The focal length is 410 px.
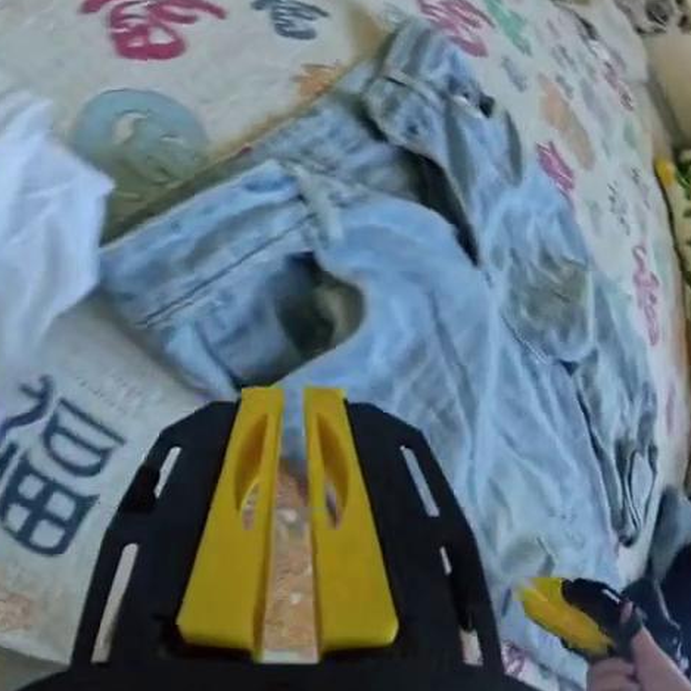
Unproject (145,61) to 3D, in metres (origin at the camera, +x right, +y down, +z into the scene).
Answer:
(-0.159, -0.244, 0.275)

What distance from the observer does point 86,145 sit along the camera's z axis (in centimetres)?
24.7

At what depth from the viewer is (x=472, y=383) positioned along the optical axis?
400 millimetres

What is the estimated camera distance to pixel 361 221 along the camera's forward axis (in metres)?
0.334

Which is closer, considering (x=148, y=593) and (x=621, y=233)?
(x=148, y=593)

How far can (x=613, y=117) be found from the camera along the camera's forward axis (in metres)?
0.972

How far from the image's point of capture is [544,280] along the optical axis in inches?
21.50

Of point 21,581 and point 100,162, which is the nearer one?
point 21,581

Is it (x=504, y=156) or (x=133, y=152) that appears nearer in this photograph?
(x=133, y=152)

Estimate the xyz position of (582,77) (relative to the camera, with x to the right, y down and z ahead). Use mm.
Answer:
(652, -720, 891)

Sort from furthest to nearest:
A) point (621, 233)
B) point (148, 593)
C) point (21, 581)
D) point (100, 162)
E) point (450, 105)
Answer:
point (621, 233), point (450, 105), point (100, 162), point (21, 581), point (148, 593)

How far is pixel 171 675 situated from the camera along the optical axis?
42 millimetres

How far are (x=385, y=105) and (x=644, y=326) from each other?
0.794m

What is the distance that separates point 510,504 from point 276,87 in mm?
519

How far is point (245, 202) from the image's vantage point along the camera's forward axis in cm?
29.8

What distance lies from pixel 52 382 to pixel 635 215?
1.199 metres

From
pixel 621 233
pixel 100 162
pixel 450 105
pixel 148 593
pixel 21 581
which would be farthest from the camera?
pixel 621 233

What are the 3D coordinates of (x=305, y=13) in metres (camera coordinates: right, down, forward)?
(-0.032, -0.369, 0.376)

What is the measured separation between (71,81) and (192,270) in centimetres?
18.8

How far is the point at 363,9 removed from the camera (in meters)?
0.431

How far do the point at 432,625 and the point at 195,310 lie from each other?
266 millimetres

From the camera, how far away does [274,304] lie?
1.045 ft

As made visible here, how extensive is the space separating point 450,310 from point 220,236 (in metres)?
0.213
